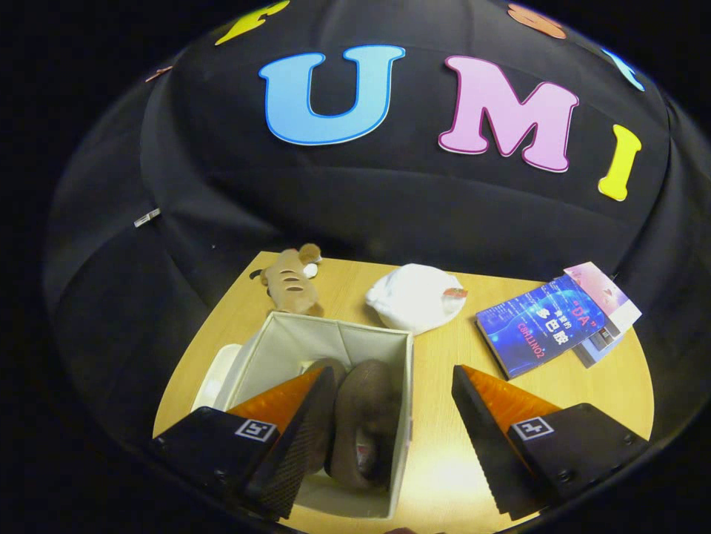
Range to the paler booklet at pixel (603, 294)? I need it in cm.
35.3 centimeters
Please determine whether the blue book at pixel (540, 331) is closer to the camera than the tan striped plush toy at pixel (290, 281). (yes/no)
Yes
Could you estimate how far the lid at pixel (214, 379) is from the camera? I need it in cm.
40.2 centimeters
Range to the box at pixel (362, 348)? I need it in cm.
31.8 centimeters
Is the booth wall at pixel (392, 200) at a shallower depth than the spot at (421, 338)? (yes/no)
No
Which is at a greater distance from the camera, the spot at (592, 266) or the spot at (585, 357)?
The spot at (592, 266)
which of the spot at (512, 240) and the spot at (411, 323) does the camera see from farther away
The spot at (512, 240)
